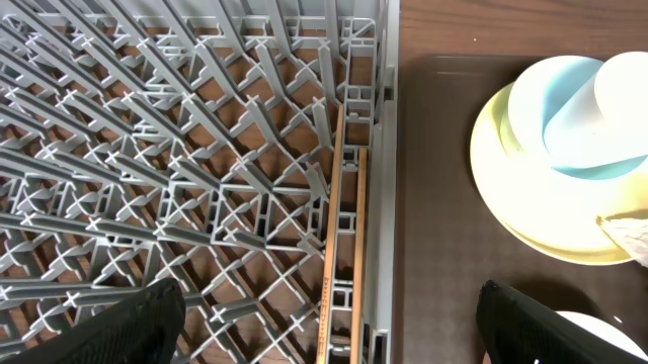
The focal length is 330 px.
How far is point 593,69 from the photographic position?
293mm

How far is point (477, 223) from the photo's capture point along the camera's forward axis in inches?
12.19

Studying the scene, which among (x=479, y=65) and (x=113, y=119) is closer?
(x=113, y=119)

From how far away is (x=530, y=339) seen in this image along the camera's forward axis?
0.07m

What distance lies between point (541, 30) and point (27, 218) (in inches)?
21.57

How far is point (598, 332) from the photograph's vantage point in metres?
0.24

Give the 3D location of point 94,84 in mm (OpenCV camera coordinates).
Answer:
(-258, -109, 362)

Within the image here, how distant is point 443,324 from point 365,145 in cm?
18.1

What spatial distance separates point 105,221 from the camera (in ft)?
0.82

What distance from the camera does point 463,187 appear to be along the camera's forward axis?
320mm

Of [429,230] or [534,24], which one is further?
[534,24]

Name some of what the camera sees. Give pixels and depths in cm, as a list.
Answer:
- dish rack [152, 152]: 34.4 cm

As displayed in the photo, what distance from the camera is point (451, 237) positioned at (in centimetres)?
30.8

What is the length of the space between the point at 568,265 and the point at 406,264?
144 millimetres

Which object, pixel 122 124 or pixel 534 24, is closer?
pixel 122 124

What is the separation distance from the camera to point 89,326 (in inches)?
2.60

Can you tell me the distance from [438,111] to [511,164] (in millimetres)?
88

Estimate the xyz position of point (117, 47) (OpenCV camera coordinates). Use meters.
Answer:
(-0.249, -0.162, 0.389)
